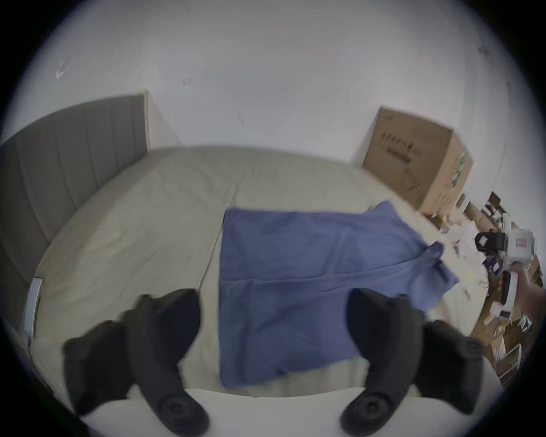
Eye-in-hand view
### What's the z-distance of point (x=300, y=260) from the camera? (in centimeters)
29.7

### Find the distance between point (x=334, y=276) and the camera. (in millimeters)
275

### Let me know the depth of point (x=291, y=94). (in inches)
29.2

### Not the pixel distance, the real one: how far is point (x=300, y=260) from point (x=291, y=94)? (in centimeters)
90.6

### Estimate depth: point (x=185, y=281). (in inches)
8.8

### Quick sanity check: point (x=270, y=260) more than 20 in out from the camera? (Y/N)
N.

